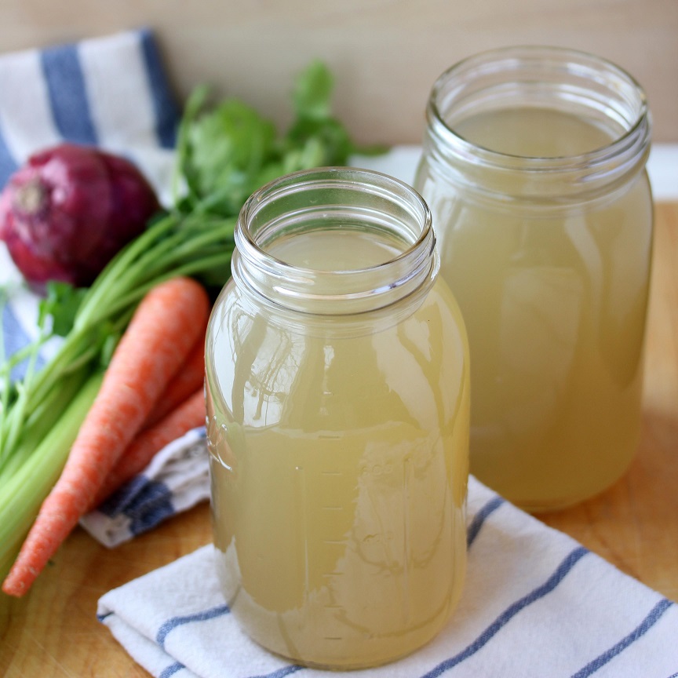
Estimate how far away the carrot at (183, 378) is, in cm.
78.0
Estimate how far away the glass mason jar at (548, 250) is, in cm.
65.6
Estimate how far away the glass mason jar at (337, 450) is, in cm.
57.6
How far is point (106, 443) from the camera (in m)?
0.72
